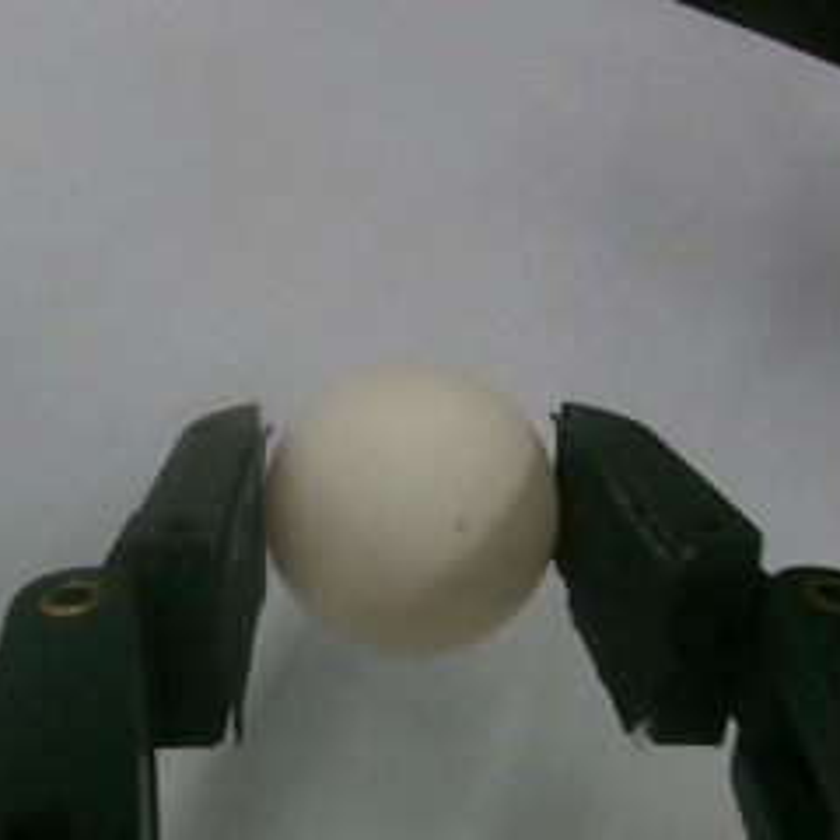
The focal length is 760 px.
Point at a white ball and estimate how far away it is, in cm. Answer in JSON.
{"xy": [411, 491], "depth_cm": 7.5}
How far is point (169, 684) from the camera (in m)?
0.072
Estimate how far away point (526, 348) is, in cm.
20.1
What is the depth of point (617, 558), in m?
0.077
